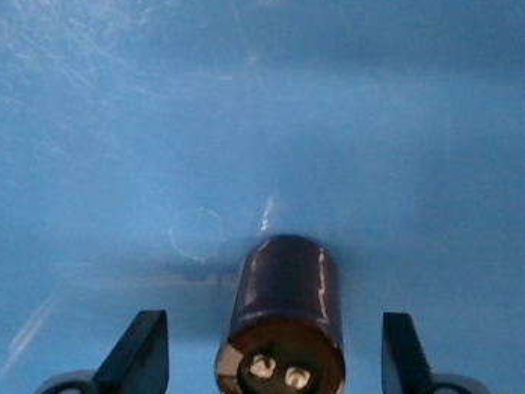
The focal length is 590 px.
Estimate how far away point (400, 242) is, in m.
0.169
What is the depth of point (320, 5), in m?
0.150
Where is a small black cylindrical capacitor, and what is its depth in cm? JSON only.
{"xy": [279, 369], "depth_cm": 13.2}
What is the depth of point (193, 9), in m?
0.150
